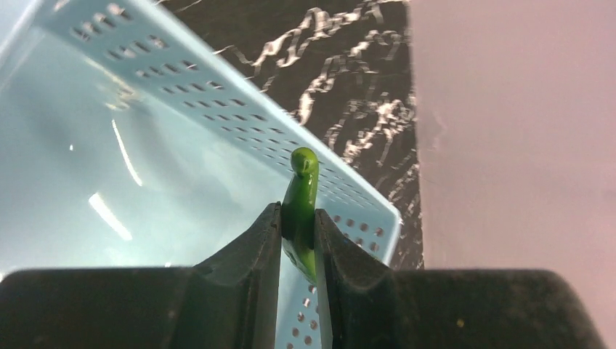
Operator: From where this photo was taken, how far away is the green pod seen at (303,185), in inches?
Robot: 4.9in
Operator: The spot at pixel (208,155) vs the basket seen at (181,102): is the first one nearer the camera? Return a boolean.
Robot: false
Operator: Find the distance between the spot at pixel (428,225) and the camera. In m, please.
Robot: 0.588m
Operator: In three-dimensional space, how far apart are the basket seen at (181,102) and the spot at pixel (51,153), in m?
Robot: 0.070m
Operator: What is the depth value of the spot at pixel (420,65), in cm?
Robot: 44.1cm
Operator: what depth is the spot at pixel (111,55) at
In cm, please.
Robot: 15.1cm
